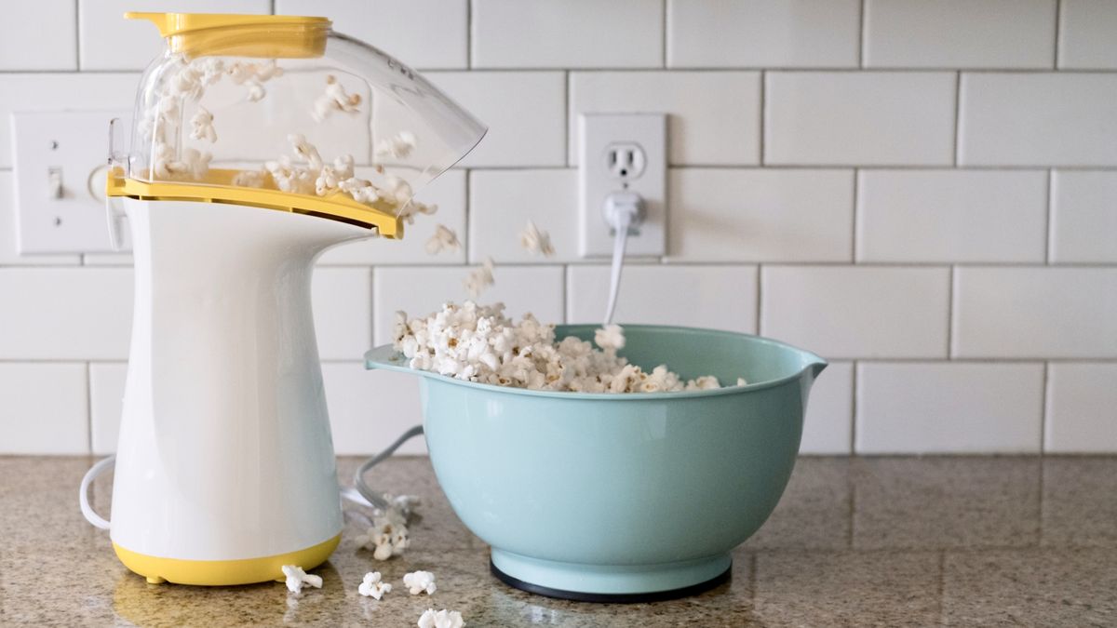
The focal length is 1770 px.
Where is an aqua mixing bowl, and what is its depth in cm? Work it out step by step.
Pixel: (620, 466)
Edge pixels: (442, 489), (800, 433)
Apparent size = sqrt((800 - 442)^2 + (489 - 433)^2) = 362 px
Real size ≈ 22.1 cm
Depth = focal length * real size / apparent size = 1770 * 22.1 / 362 = 108.1 cm
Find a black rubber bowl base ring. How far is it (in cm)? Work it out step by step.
Pixel: (610, 596)
Edge pixels: (490, 570), (726, 581)
Apparent size = sqrt((726 - 490)^2 + (581 - 570)^2) = 236 px
Real size ≈ 14.9 cm
Depth = focal length * real size / apparent size = 1770 * 14.9 / 236 = 111.8 cm
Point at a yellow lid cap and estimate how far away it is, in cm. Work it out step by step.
Pixel: (240, 34)
Edge pixels: (124, 17), (325, 39)
Apparent size = sqrt((325 - 124)^2 + (39 - 17)^2) = 202 px
Real size ≈ 12.4 cm
Depth = focal length * real size / apparent size = 1770 * 12.4 / 202 = 108.7 cm
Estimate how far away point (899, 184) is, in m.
1.447
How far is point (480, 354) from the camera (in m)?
1.088
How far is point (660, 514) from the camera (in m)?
1.064
